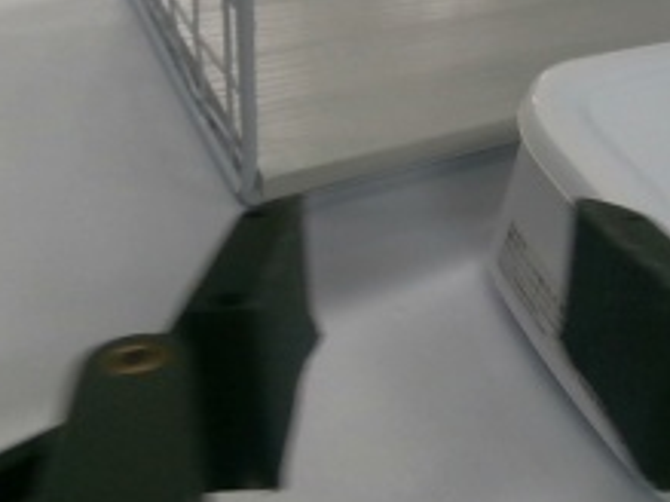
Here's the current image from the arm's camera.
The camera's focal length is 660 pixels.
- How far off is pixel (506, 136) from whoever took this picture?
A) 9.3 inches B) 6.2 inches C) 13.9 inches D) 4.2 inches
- A)
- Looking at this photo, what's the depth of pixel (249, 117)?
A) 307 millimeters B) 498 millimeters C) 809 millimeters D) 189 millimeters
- D)
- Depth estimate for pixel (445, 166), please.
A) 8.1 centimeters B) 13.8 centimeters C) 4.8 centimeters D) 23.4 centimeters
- D)
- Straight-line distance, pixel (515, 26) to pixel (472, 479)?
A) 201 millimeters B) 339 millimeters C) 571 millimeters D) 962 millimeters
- A)
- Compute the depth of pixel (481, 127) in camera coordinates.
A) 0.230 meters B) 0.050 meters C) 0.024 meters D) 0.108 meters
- A)
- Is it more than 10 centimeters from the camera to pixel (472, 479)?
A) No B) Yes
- B)
